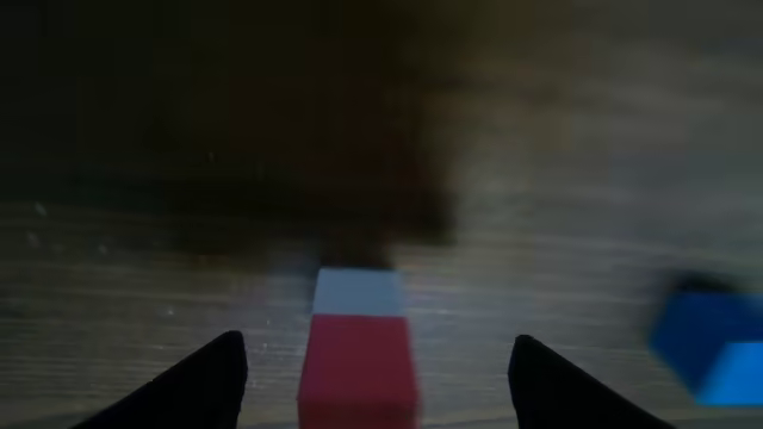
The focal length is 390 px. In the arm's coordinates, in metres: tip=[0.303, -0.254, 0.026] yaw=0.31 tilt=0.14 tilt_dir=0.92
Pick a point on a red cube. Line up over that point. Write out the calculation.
Red cube: pixel (357, 370)
Going straight down, the gripper lands at: (370, 308)
Error right in the picture ≈ -0.004 m
Error up in the picture ≈ 0.007 m, after correcting for the viewing angle (in raw pixels, the point is below the landing spot)
Picture right, in the arm's axes = (cos(yaw), sin(yaw)) = (cos(0.31), sin(0.31)) = (0.952, 0.305)
Picture up, in the arm's axes = (-sin(yaw), cos(yaw)) = (-0.305, 0.952)
Move = error right · picture right + error up · picture up = -0.004 · (0.952, 0.305) + 0.007 · (-0.305, 0.952) = (-0.006, 0.005) m
Target = tip + move = (0.303, -0.254) + (-0.006, 0.005) = (0.297, -0.249) m
Distance to move = √((-0.006)² + 0.005²) = 0.008 m
Lined up already (within 0.02 m)? 0.008 < 0.02, so yes
